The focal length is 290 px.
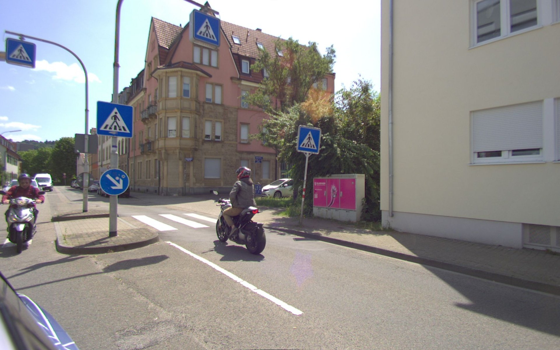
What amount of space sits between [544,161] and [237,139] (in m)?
24.2

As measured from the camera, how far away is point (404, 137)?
8224 millimetres

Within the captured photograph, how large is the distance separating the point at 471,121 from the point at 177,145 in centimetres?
2204

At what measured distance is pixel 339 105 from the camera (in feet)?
39.7

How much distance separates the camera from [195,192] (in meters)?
22.5

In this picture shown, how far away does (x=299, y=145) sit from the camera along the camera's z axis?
10.9 m

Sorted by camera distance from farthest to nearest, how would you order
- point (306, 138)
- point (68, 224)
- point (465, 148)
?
1. point (306, 138)
2. point (68, 224)
3. point (465, 148)

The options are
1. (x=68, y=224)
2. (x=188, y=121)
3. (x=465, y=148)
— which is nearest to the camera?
(x=465, y=148)

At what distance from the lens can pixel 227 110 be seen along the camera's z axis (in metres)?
27.5

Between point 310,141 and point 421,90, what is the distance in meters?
3.38

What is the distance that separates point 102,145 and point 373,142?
54.7m

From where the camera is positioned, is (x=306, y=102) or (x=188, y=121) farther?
(x=188, y=121)

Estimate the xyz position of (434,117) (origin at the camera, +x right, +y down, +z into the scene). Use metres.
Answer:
(4.15, -1.44, 7.61)

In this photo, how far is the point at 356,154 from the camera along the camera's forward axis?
35.0 feet

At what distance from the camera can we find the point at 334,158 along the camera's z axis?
10.4 meters

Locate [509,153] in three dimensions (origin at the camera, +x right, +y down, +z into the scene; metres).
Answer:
(5.14, -0.44, 6.38)

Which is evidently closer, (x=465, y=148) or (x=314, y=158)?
(x=465, y=148)

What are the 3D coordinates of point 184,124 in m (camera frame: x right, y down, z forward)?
(-7.90, -4.13, 25.26)

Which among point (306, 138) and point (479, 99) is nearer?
point (479, 99)

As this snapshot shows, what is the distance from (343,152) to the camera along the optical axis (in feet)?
33.5

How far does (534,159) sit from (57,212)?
13.7 metres

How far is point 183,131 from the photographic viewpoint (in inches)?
991

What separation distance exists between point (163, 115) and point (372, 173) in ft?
66.2
